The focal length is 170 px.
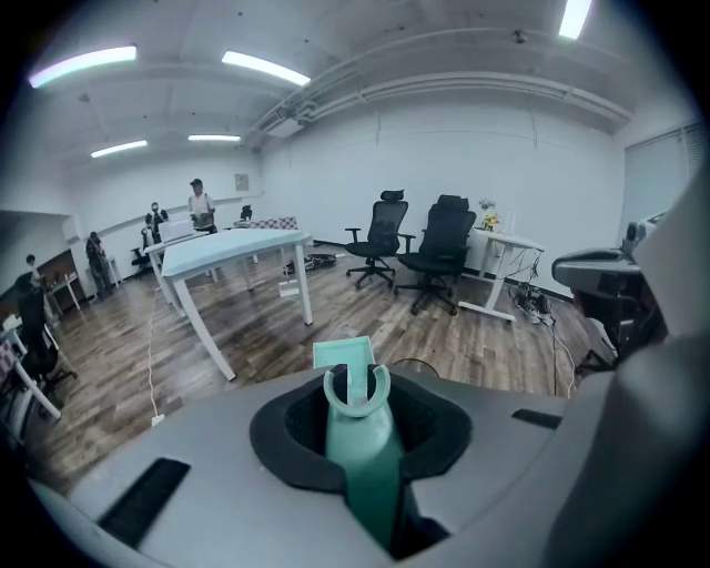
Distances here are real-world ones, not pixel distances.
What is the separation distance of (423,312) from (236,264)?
320.9 cm

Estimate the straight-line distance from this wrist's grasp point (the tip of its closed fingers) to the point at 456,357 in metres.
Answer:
1.20

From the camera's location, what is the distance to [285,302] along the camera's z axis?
1660mm

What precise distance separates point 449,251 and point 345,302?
1.16 m

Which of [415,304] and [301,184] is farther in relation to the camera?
[301,184]

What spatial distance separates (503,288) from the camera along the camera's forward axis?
1877 mm

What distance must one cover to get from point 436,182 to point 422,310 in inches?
79.99

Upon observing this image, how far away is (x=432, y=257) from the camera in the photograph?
155.4 cm

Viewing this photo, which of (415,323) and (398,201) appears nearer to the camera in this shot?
(415,323)

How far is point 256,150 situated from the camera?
13.171 feet

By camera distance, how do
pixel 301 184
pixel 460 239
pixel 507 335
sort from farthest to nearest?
pixel 301 184
pixel 460 239
pixel 507 335

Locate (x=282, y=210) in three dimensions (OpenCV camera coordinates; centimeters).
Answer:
(-218.4, -218.5, 449.9)

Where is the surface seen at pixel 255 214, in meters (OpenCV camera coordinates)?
(-3.294, -2.275, 4.797)

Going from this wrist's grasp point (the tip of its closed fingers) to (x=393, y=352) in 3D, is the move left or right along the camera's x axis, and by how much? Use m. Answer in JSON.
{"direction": "right", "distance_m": 0.245}

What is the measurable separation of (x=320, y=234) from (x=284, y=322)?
10.085ft

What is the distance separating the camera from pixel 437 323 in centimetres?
132.9

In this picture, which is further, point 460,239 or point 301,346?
point 460,239

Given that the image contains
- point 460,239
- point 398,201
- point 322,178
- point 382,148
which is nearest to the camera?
point 460,239

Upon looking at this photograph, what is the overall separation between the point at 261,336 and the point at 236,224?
9.304 ft

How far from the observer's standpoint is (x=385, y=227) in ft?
6.75

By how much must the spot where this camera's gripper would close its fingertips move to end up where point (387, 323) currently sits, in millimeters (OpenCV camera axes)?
(255, 277, 1246)

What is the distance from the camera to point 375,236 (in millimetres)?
2180

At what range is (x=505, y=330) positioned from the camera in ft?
3.88

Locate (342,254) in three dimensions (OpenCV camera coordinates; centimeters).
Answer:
(-26.3, -55.6, 314.6)

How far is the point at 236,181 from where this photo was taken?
394.8 centimetres

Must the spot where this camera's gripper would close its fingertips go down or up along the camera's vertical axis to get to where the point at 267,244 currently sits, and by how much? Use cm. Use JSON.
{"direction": "up", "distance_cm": 27.2}

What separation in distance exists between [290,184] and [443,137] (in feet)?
12.38
